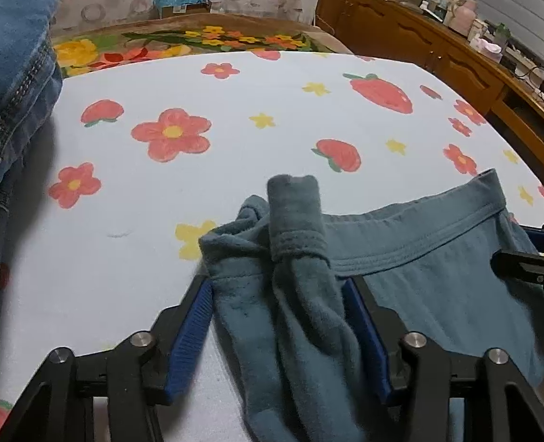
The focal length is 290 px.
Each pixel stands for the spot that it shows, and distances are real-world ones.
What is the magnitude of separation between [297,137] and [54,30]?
6.330ft

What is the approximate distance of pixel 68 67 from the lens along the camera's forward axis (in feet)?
2.18

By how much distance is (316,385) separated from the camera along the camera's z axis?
3.32 inches

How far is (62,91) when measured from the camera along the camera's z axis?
0.618 feet

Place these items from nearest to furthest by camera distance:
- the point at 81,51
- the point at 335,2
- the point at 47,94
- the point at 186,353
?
1. the point at 186,353
2. the point at 47,94
3. the point at 81,51
4. the point at 335,2

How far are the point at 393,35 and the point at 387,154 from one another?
59.97 inches

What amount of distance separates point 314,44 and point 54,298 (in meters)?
1.21

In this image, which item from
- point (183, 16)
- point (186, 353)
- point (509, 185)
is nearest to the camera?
point (186, 353)

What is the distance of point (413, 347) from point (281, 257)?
55mm

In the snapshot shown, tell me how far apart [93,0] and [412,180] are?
1898 millimetres

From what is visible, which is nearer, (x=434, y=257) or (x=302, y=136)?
(x=434, y=257)

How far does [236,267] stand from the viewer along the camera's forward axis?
113mm

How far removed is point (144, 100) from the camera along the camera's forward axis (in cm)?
19.5

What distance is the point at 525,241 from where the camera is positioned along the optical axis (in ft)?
0.49

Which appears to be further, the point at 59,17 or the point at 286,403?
the point at 59,17

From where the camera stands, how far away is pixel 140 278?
0.12 metres

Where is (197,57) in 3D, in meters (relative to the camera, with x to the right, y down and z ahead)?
(-0.072, -0.157, 0.247)

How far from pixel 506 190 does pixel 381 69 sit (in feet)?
0.68

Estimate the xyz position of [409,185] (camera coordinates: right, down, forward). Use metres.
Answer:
(0.096, -0.024, 0.190)

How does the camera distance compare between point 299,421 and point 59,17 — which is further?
point 59,17

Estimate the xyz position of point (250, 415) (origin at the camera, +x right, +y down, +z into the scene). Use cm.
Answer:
(-0.8, 7.0, 9.0)

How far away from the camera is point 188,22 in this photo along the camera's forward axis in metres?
0.97

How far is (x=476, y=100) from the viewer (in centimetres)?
99.8
